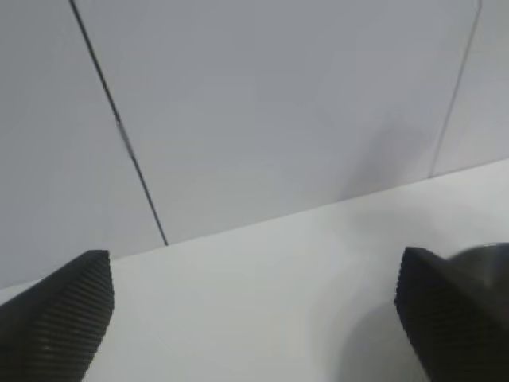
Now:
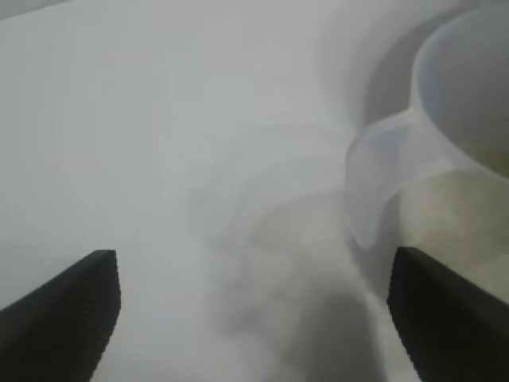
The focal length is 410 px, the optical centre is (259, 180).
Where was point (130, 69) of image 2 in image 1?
[186, 325]
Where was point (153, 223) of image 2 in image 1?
out of view
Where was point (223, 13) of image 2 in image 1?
[242, 281]
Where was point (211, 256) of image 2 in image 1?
out of view
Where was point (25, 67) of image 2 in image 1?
[118, 315]
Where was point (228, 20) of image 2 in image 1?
[246, 289]
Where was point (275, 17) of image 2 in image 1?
[274, 291]
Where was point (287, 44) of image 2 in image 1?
[281, 317]
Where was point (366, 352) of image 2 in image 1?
out of view
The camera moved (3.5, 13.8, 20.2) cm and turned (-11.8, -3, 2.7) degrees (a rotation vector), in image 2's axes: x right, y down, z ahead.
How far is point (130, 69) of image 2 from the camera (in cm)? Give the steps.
Match in image 1: (186, 325)
Lens distortion: small
Corrected for the turn = (186, 325) rotated by (11.8, 3, -2.7) degrees = (216, 237)
Shift in y = 237 − 69 = 168 px
Pixels from centre = 237 − 180 = 57 px
Depth = (focal length × move down − pixels from centre × move ahead) ÷ shift = (410 × 13.8 − 57 × 20.2) ÷ 168 = (5658 − 1151.4) ÷ 168 = 4506.6 ÷ 168 = 26.8 cm
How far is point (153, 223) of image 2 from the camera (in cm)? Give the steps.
Match in image 1: out of view, so can't triangulate
Depth ≈ 18.9 cm
